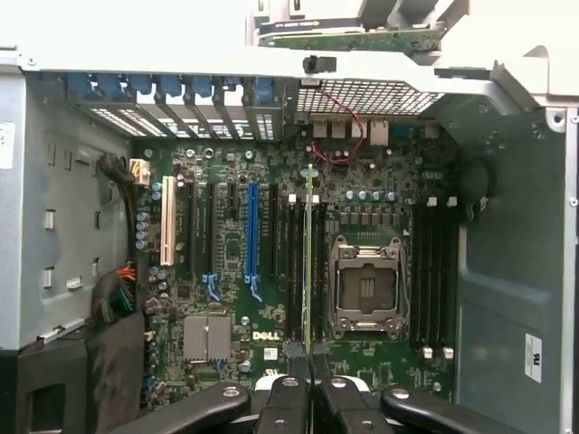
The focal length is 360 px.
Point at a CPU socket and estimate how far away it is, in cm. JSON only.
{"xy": [368, 302], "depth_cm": 35.4}
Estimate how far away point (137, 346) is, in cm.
31.4
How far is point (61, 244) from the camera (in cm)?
24.5
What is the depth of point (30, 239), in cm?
21.5
